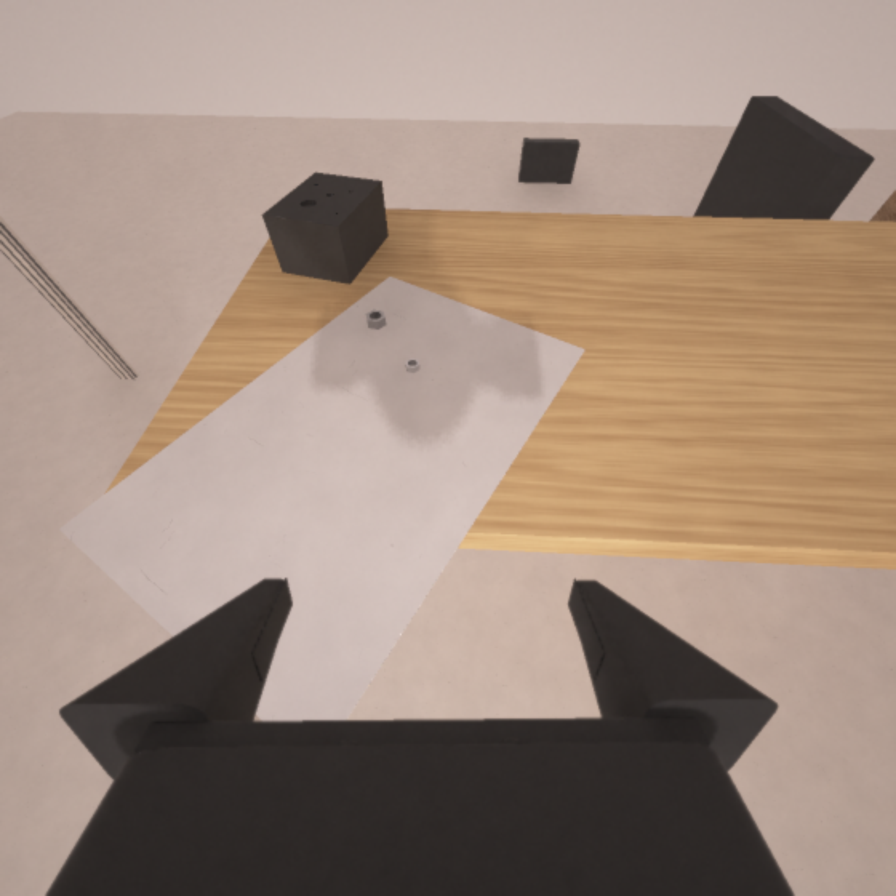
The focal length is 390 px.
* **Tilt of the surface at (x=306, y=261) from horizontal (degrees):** 90 degrees
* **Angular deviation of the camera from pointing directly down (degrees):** 36 degrees
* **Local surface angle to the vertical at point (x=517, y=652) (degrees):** 90 degrees
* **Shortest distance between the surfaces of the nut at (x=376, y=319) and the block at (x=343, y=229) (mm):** 76 millimetres
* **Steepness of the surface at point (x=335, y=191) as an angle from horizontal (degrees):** 1 degree
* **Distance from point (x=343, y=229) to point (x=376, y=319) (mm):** 111 millimetres
